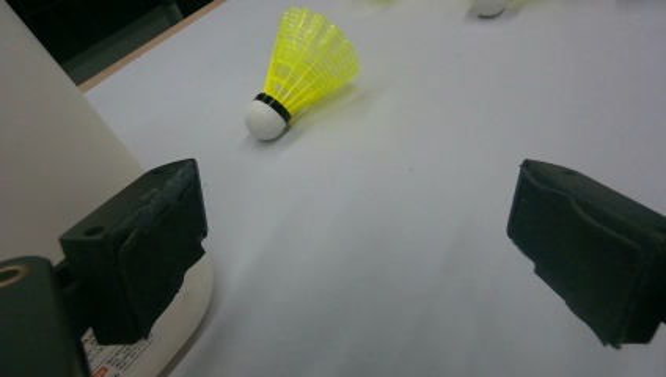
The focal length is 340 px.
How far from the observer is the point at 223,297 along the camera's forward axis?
156 mm

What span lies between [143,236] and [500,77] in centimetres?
23.1

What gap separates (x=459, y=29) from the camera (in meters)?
0.281

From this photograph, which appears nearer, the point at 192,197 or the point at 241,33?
the point at 192,197

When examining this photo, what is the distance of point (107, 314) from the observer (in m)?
0.065

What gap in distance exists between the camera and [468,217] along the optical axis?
0.157 m

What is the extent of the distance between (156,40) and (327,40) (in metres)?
0.368

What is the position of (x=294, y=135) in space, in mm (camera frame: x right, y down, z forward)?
(-26, -36, 230)

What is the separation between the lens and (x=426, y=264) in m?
0.146

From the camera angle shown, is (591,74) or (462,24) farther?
(462,24)

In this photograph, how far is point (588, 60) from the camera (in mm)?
217

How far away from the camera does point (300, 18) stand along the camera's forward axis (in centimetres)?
22.3

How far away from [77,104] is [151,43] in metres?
0.440

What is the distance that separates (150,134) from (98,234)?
0.243m

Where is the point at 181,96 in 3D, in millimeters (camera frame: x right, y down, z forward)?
(-137, -84, 308)

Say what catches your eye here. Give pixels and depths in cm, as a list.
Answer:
- side-lying shuttlecock (310, 66): 22.1 cm

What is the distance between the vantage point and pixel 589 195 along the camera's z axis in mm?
69

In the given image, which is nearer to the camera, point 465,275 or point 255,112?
point 465,275
